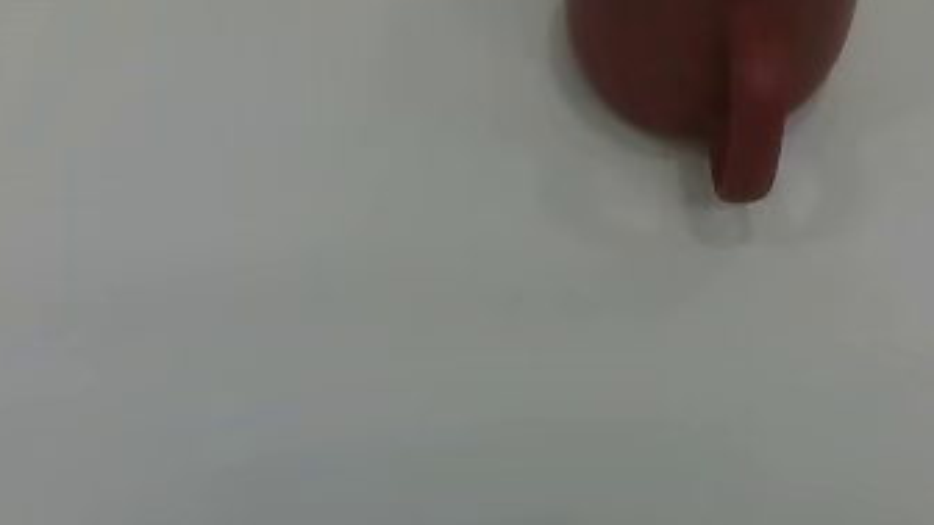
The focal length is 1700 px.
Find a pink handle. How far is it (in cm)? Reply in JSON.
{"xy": [746, 151], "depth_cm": 51.4}
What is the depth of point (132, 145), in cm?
55.6
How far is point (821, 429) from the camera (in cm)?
51.2
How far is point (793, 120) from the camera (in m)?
0.56
